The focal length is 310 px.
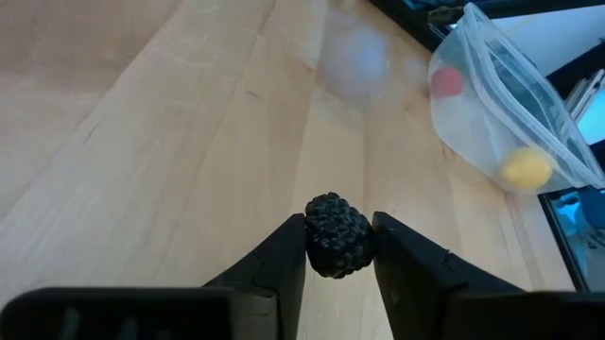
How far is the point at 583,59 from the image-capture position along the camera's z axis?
1.313 feet

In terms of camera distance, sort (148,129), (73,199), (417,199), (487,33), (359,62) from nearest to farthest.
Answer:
(73,199) < (148,129) < (417,199) < (359,62) < (487,33)

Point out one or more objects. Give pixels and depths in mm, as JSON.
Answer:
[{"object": "tiny dark berry", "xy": [337, 235], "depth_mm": 93}]

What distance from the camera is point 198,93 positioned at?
153 mm

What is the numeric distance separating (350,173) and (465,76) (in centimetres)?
15.5

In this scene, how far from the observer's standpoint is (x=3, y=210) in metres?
0.090

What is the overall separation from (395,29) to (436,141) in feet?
0.532

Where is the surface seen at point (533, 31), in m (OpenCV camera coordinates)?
(0.288, -0.179, 0.381)

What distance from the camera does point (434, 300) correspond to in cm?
5.9

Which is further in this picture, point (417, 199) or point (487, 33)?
point (487, 33)

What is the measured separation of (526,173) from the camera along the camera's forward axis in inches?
11.23

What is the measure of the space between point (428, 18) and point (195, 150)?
349 mm

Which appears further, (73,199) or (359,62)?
(359,62)

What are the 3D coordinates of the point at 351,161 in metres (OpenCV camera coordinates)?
(0.029, -0.008, 0.196)

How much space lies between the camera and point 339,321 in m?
0.137

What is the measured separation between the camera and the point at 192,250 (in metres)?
0.116

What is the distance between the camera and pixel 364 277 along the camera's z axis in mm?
158

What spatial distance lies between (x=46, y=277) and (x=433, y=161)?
255mm
